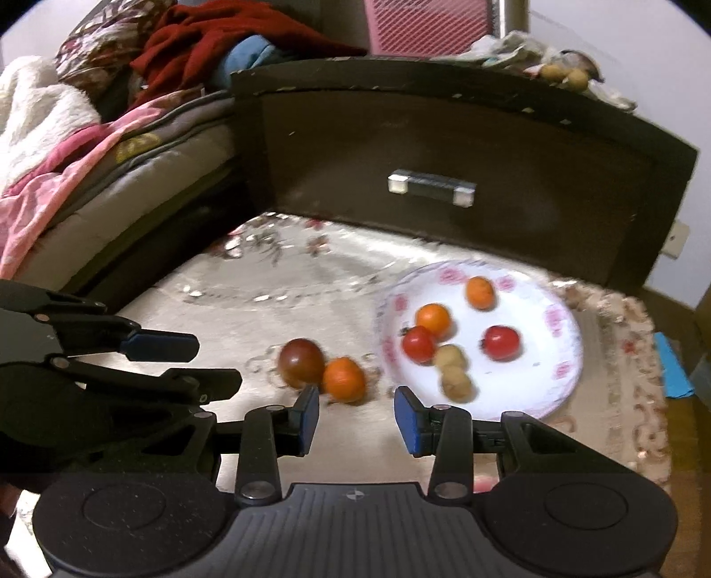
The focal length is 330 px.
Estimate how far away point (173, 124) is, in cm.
32.0
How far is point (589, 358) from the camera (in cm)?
25.8
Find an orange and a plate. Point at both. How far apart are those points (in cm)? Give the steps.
Orange: at (344, 378), depth: about 24.2 cm
Plate: at (537, 382), depth: about 24.0 cm
Offset in the image plane: about 15.8 cm
Depth offset = 24.2 - 24.0 = 0.2 cm
Straight-line distance = sqrt(offset in the image plane^2 + depth offset^2) = sqrt(15.8^2 + 0.2^2) = 15.8 cm
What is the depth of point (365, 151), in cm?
33.8
